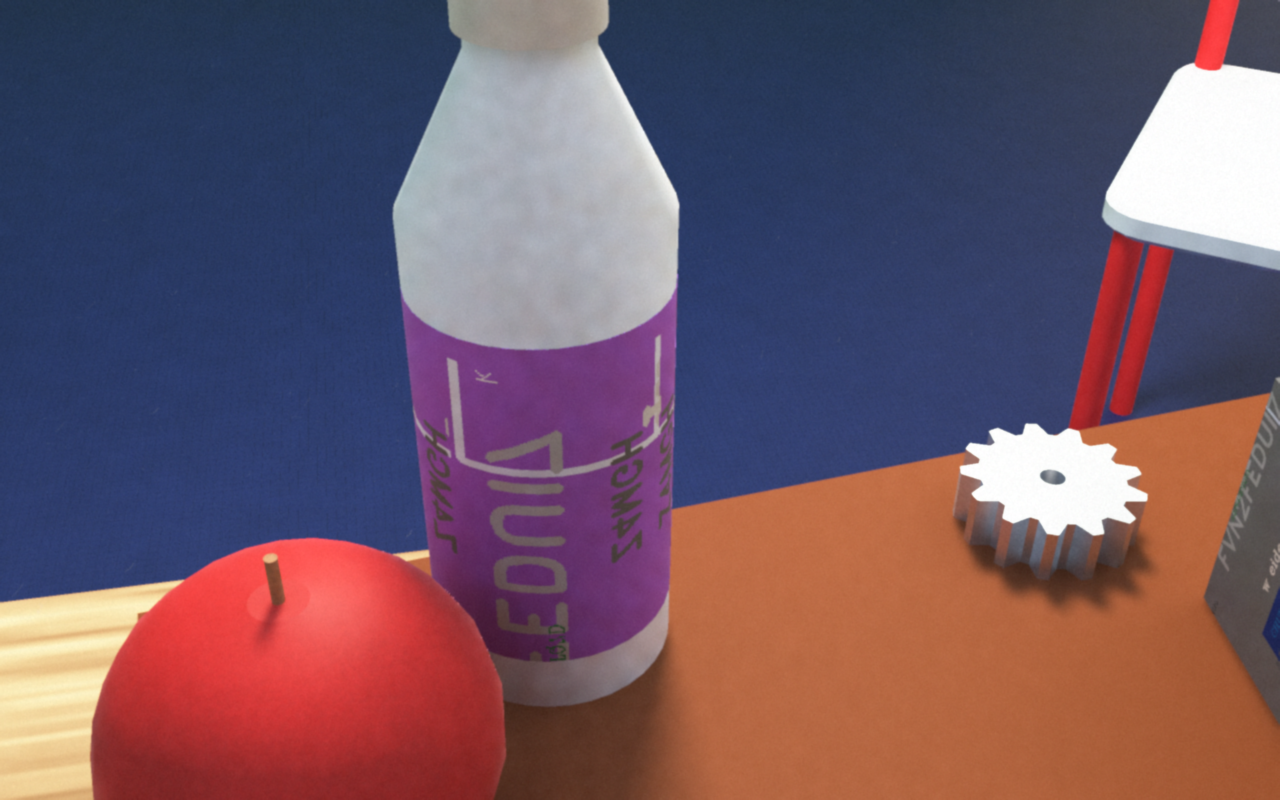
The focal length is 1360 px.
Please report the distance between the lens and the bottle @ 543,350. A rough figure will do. 26 cm
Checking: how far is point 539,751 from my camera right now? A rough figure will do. 31 cm
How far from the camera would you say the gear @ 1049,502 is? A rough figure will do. 36 cm
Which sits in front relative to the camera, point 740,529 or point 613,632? Point 613,632
